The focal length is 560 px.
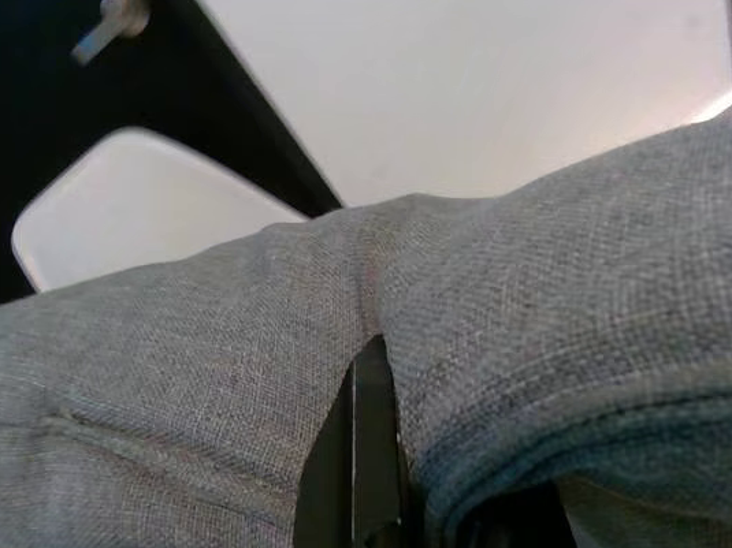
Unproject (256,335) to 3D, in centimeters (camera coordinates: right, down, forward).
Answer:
(-2.3, 1.3, 11.6)

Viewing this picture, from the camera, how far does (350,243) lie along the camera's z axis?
132 millimetres

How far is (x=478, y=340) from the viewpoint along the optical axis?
68 millimetres

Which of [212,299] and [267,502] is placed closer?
[267,502]

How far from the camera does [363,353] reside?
9.2 cm

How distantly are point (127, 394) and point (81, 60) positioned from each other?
2.884 ft

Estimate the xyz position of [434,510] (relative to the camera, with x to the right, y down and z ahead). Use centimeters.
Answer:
(0.9, 3.0, 7.0)

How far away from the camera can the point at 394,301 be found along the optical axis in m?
0.09

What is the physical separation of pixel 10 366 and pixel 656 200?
135 mm

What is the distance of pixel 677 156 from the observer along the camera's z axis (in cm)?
7.4

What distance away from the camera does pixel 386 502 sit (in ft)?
0.21

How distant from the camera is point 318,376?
10.7 cm

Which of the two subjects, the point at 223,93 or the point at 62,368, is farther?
the point at 223,93

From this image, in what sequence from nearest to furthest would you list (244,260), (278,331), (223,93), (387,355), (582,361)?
(582,361)
(387,355)
(278,331)
(244,260)
(223,93)

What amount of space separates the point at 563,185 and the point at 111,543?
0.10 meters

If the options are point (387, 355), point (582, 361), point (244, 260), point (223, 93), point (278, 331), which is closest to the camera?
point (582, 361)

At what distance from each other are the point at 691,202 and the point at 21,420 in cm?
13.2

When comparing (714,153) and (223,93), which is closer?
(714,153)

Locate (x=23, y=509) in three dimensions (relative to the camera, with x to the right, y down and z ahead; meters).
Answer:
(-0.069, 0.048, 0.111)

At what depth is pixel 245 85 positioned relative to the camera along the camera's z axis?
2.774ft

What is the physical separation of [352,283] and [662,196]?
0.07 m

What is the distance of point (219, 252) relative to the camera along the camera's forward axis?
0.15m

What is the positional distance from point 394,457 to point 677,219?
0.145 feet
